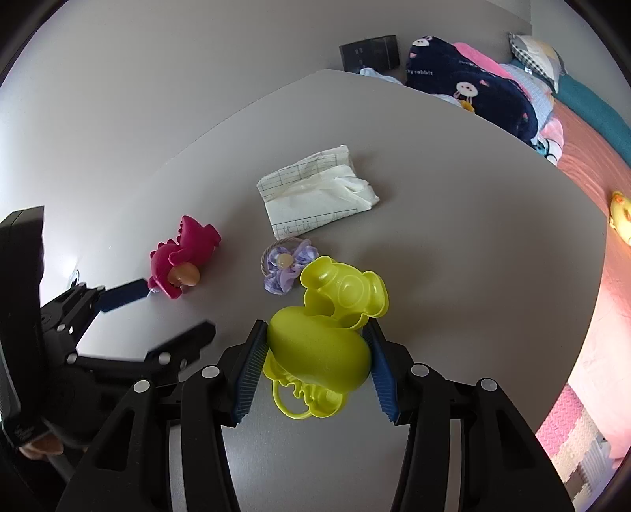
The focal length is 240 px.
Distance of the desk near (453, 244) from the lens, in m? It's about 0.145m away.
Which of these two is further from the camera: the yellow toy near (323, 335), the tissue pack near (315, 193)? It's the tissue pack.
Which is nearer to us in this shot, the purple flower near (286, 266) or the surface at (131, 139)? The nearer one is the purple flower near (286, 266).
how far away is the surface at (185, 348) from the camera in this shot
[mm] The camera is 119mm from the surface at (185, 348).
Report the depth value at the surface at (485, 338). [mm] Roughly 114mm from the viewpoint.
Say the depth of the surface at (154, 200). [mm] It's 254mm away.
